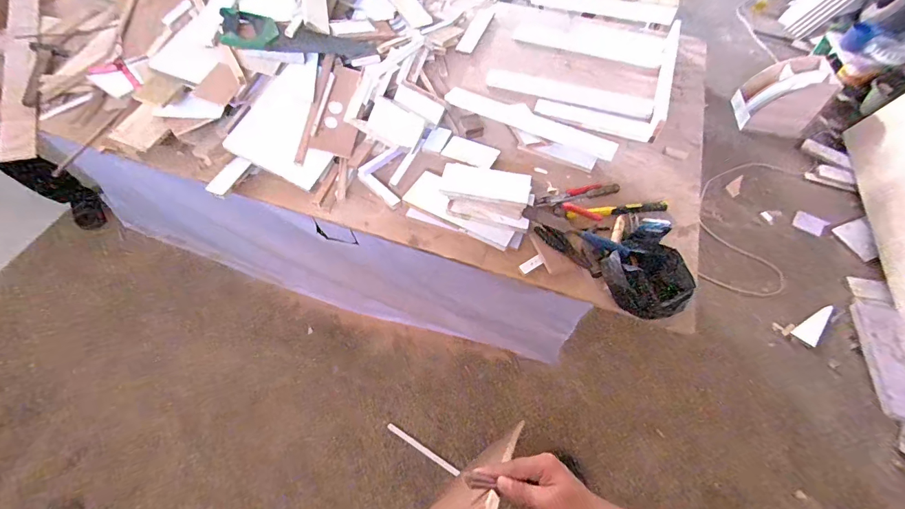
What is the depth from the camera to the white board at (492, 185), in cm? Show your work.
Edges: (441, 178), (531, 193)
Physical size across the view: about 21.3 cm
Size in the image = sqrt((531 - 441)^2 + (193 - 178)^2) = 91 px
Focal length: about 400 px
Depth = focal length * physical size / size in the image = 400 * 21.3 / 91 = 93.6 cm
